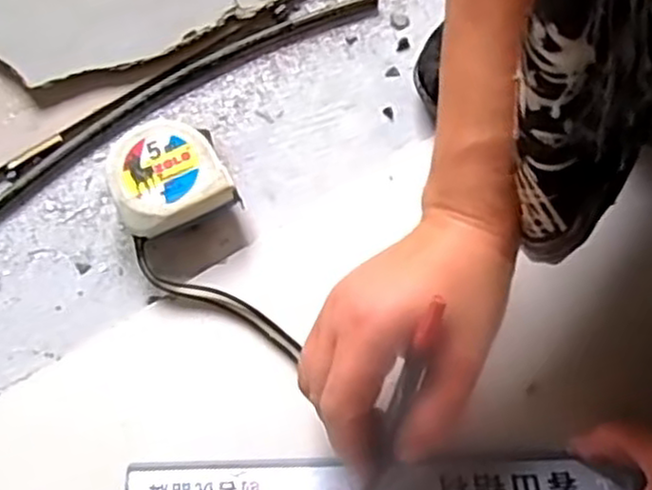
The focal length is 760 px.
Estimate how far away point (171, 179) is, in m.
0.451
